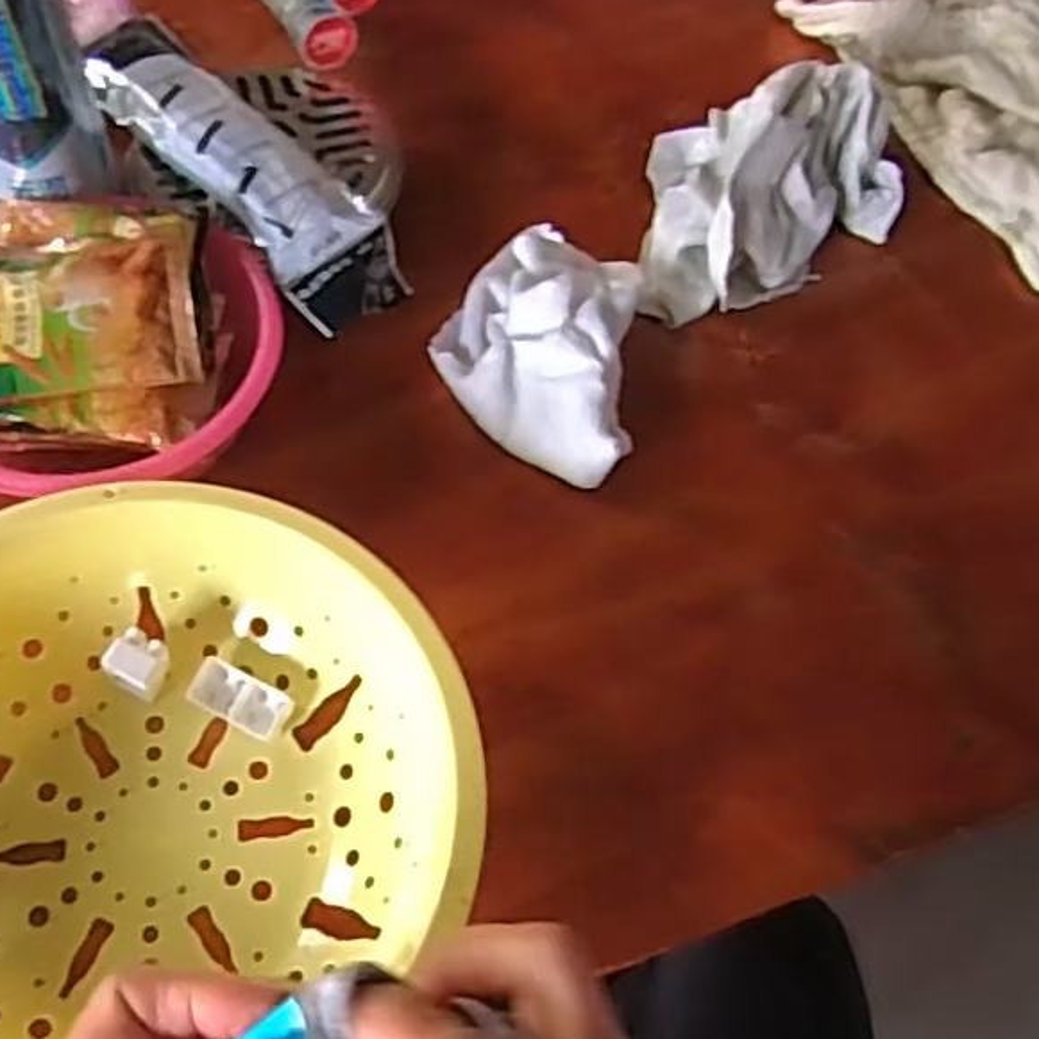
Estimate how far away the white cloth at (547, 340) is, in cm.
52.2
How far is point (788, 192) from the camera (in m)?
0.526
